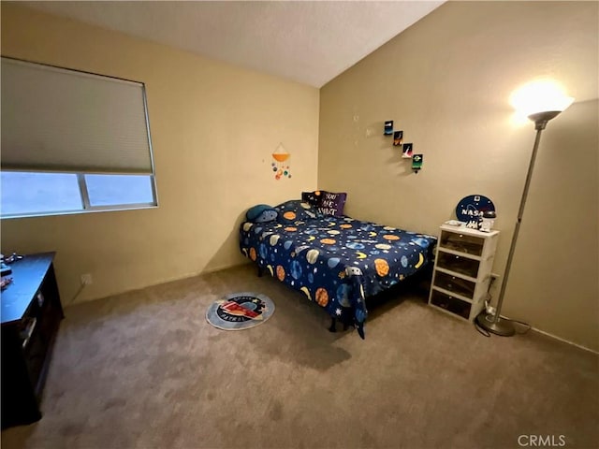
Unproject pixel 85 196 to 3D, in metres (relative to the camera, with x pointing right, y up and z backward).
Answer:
(-1.94, 0.25, -2.30)

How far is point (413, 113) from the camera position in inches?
103

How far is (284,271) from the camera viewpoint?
92.5 inches

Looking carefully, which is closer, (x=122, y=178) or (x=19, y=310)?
(x=19, y=310)

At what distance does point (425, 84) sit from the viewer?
8.16 ft

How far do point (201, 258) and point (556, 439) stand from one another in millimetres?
3057

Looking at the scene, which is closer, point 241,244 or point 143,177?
point 143,177

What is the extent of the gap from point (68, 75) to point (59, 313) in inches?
76.7

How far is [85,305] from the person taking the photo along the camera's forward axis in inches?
91.4

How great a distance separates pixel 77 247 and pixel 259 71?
2.60 m

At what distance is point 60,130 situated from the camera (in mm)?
2045

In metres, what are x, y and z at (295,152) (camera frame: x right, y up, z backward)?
(-0.06, 1.00, -3.48)

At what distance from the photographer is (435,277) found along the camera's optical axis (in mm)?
2330

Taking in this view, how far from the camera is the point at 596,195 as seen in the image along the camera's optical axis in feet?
5.59

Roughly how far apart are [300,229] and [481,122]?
1904 mm

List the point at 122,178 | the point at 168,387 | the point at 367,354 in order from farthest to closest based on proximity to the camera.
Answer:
1. the point at 122,178
2. the point at 367,354
3. the point at 168,387

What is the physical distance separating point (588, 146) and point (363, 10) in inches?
78.5

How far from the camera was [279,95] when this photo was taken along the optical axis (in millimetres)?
3188

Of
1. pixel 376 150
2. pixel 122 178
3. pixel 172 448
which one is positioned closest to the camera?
pixel 172 448

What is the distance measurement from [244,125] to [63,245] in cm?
210

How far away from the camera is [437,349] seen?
1.81 m

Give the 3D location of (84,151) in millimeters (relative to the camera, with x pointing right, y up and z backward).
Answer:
(-1837, 628, -2168)

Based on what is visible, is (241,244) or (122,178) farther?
(241,244)
